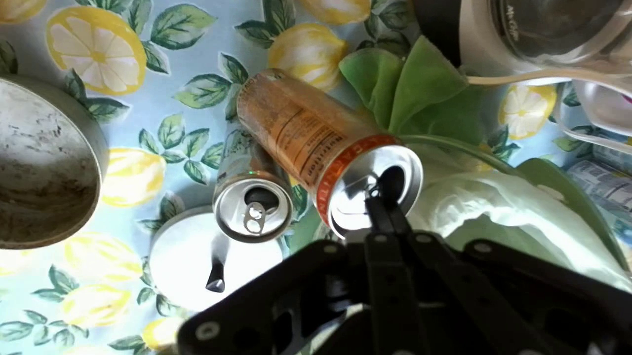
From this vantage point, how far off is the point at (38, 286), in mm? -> 424
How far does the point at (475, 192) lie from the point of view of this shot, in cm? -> 20.8
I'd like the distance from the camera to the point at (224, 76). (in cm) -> 34.6
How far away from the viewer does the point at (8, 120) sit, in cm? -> 33.6
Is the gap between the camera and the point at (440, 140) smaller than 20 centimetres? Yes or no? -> no
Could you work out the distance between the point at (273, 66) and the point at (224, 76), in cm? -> 4.8
